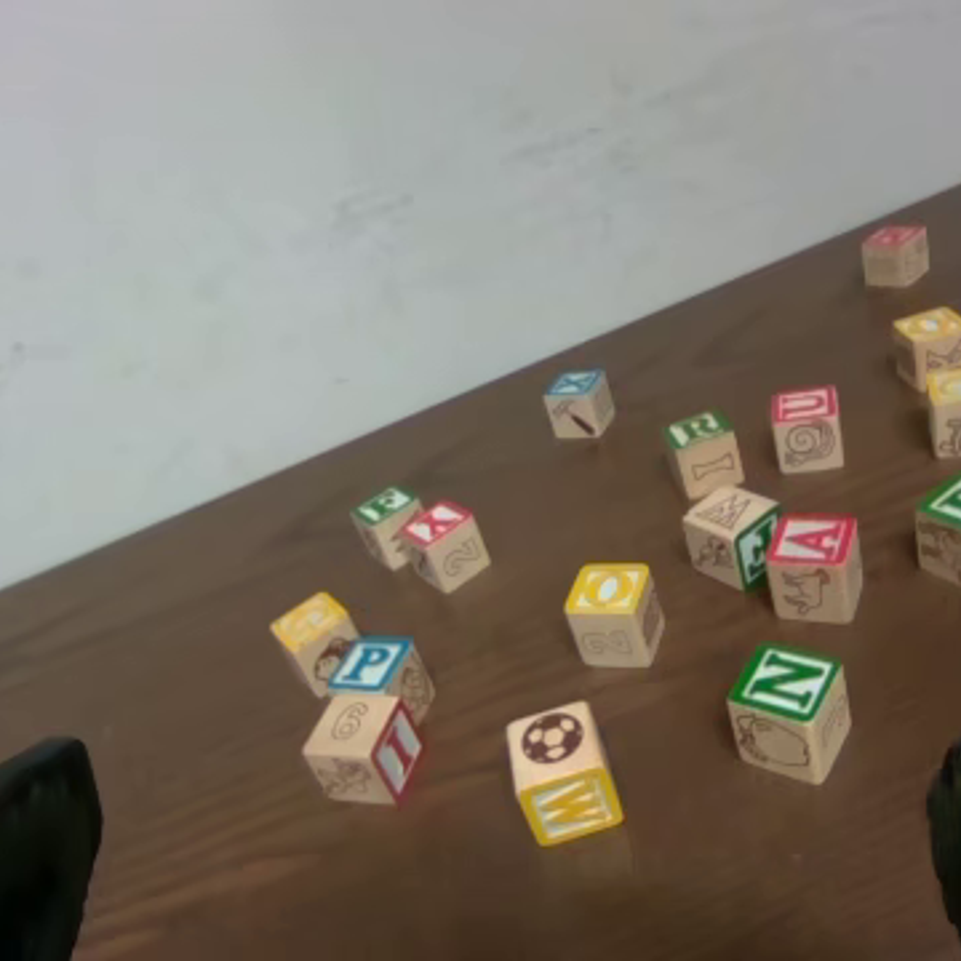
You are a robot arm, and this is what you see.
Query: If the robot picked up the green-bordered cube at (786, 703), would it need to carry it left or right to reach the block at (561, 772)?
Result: left
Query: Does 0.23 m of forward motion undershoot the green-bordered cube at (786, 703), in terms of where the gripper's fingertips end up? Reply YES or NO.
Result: NO
